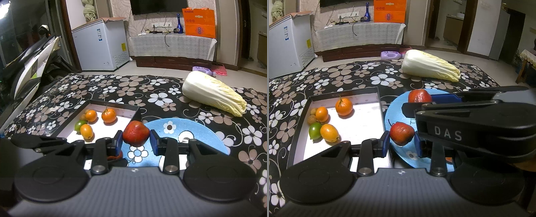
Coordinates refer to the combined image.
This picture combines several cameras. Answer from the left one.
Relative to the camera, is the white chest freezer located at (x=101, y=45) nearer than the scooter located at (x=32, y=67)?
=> no
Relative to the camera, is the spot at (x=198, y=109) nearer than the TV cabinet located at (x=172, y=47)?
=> yes
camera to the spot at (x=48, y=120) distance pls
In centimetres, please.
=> 37.4 centimetres
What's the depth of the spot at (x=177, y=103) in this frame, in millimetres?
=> 352 millimetres
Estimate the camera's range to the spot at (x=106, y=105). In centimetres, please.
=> 33.8 centimetres
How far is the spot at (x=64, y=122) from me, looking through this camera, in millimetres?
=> 290 millimetres
